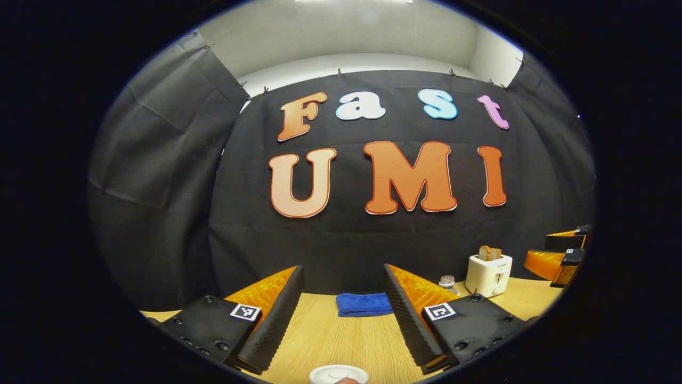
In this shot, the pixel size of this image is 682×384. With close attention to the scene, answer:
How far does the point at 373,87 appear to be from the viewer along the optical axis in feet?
2.43

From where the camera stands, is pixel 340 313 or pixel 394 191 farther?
pixel 394 191

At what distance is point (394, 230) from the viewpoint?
59.4 centimetres

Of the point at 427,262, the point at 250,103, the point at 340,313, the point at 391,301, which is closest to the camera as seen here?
the point at 391,301

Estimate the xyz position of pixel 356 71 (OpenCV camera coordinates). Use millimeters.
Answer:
(93, -856, 792)

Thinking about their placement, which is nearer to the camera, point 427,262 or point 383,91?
point 427,262

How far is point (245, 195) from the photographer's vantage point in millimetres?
704

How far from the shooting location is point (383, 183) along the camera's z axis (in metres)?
0.63

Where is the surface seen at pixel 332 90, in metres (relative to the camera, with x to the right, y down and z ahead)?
(-0.050, -0.656, 0.788)

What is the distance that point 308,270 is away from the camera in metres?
0.62

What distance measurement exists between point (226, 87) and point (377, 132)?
1029 mm

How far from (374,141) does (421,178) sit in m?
0.26

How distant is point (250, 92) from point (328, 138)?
0.91 metres

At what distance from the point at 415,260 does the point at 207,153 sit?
1.07 meters

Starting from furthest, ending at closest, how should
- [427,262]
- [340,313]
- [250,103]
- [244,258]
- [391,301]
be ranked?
[250,103] → [244,258] → [427,262] → [340,313] → [391,301]

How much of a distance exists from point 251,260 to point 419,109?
1.12 meters

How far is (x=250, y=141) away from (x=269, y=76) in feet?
2.31

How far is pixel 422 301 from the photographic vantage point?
0.08m

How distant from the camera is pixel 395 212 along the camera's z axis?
604mm

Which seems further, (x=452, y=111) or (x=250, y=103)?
(x=250, y=103)

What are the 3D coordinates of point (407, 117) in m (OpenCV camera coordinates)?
(0.305, -0.402, 0.669)

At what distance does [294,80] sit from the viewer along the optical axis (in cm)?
91.6

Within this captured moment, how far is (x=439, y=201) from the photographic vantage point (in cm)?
56.6
